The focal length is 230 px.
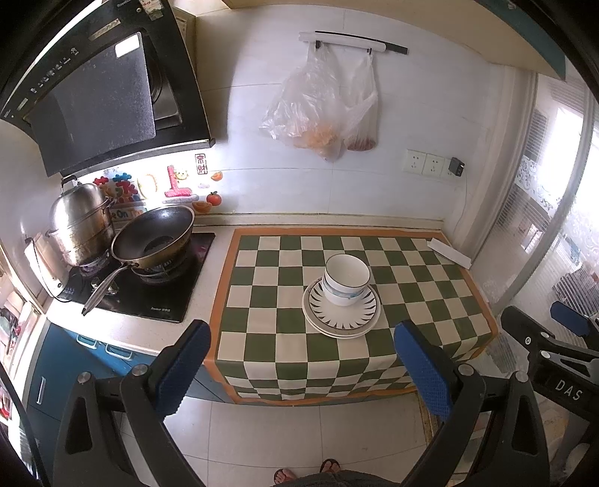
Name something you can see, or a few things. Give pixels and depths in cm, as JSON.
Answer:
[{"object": "table", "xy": [262, 359], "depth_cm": 49.7}, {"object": "wok", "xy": [154, 233], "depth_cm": 71.7}]

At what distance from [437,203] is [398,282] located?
446 mm

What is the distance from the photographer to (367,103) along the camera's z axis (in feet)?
1.675

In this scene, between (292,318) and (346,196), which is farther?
(346,196)

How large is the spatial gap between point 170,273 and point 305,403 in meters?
0.663

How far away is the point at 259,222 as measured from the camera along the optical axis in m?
0.897

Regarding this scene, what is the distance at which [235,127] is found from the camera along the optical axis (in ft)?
2.134

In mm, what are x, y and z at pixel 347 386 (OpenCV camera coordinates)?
(142, 401, 604)

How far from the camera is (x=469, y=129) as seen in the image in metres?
0.614

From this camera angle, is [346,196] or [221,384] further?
[346,196]

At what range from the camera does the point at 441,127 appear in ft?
2.067

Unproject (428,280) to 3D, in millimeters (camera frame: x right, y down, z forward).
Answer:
(435, 90, 699)

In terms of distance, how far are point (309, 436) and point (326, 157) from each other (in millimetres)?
1271

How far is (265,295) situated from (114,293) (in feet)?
1.769

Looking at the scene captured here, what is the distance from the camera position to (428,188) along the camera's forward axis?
2.661 feet

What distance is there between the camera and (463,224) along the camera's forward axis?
0.804m

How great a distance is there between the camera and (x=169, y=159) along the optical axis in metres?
0.700

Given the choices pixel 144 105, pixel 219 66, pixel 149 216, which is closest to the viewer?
pixel 144 105
